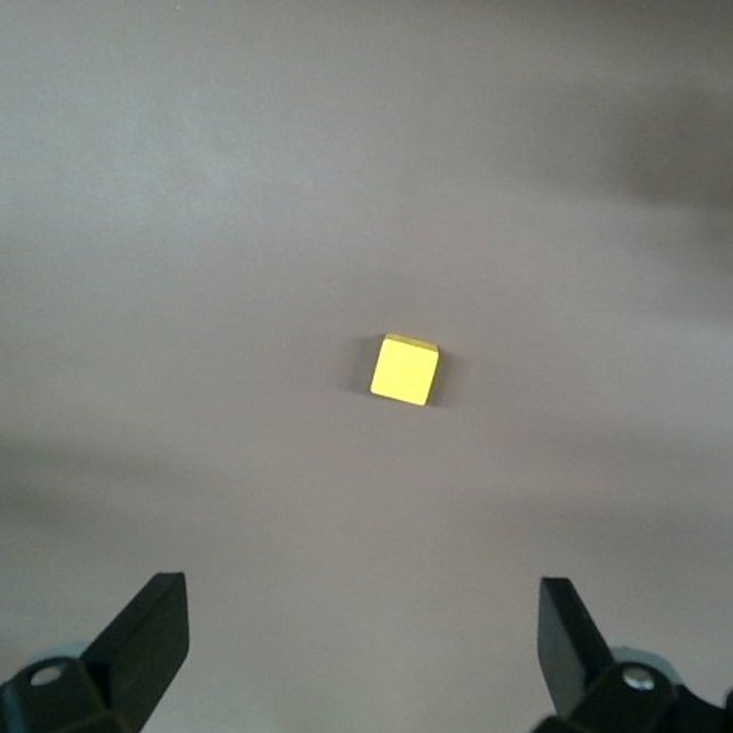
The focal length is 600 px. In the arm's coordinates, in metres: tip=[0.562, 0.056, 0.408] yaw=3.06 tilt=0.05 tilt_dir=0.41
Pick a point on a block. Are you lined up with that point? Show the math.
Block: at (405, 369)
Going straight down, the gripper lands at: (410, 385)
Gap right in the picture ≈ -0.004 m
Gap up in the picture ≈ 0.013 m
Picture right, in the arm's axes = (cos(yaw), sin(yaw)) = (cos(3.06), sin(3.06)) = (-0.997, 0.082)
Picture up, in the arm's axes = (-sin(yaw), cos(yaw)) = (-0.082, -0.997)
Move = gap right × picture right + gap up × picture up = -0.004 × (-0.997, 0.082) + 0.013 × (-0.082, -0.997) = (0.003, -0.013) m
Target = tip + move = (0.562, 0.056) + (0.003, -0.013) = (0.565, 0.043) m
Distance to move = √(0.003² + (-0.013)²) = 0.013 m
Lined up (within 0.02 m)? 0.013 < 0.02, so yes
